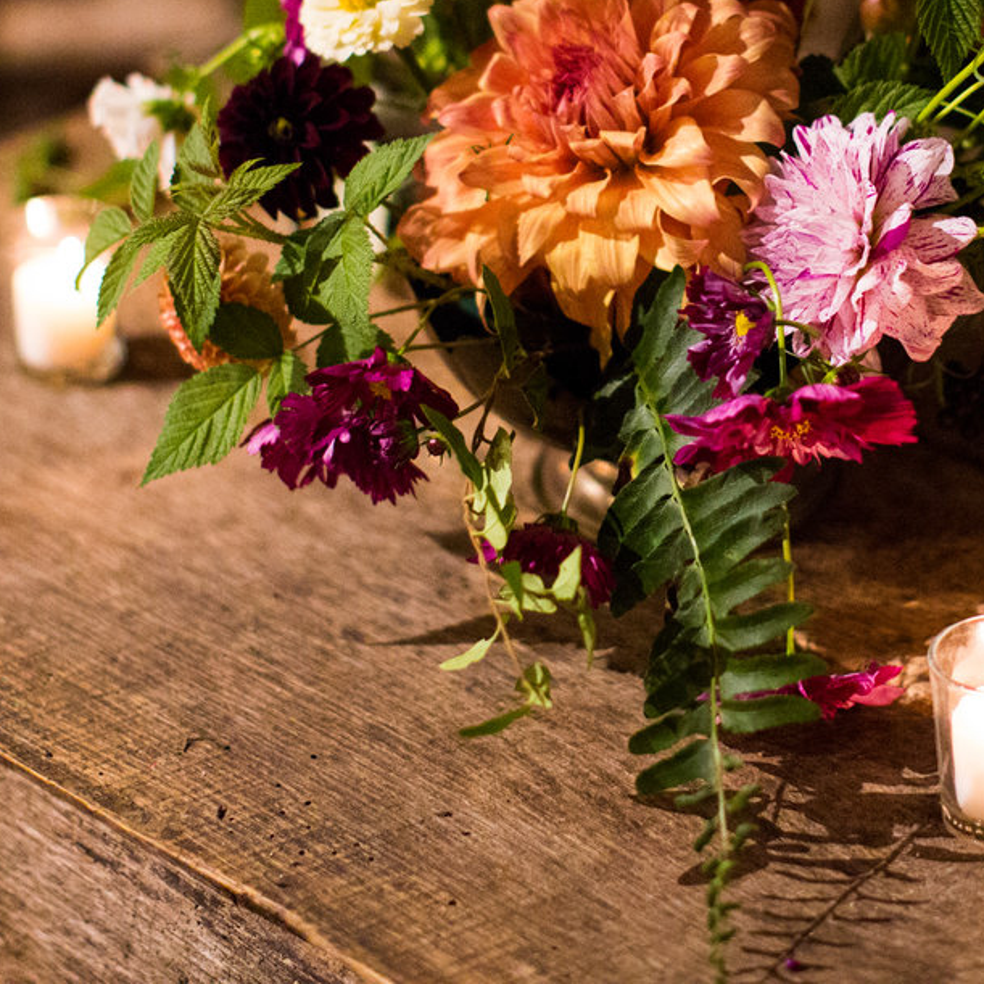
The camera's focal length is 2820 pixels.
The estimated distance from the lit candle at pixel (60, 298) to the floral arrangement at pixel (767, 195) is 13.1 inches.
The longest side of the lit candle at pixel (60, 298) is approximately 2.5 inches.
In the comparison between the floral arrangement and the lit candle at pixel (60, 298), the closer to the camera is the floral arrangement.
